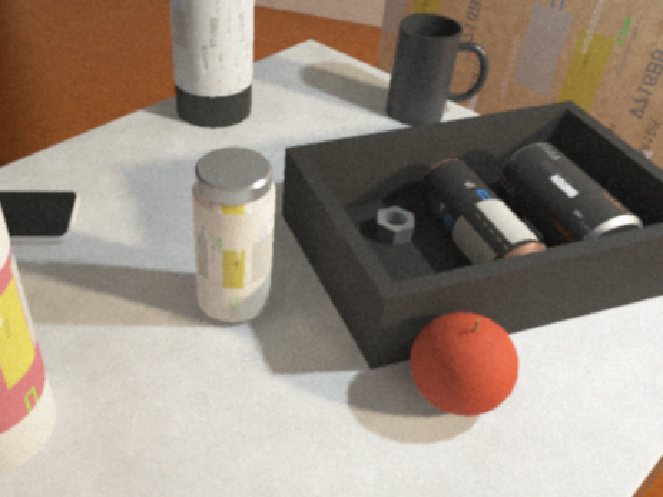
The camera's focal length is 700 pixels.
If I'm looking through this camera, how far away is the point at (62, 383) in cm? Answer: Approximately 49.8 cm.
Work out whether the nut at (394, 225) or the mug at (428, 69) is the more distant one. Answer: The mug, by depth.
Between the point at (487, 269) and the point at (569, 237), which is at greater depth? Answer: That would be the point at (569, 237).
How much distance separates the camera from the can at (473, 214) in cm? Answer: About 61.7 cm from the camera.
What's the camera's distance to the point at (226, 258) in cm? Answer: About 51.0 cm from the camera.
Find the distance between the point at (514, 178) and the can at (473, 214). Give it in cm. Answer: approx 7.5 cm
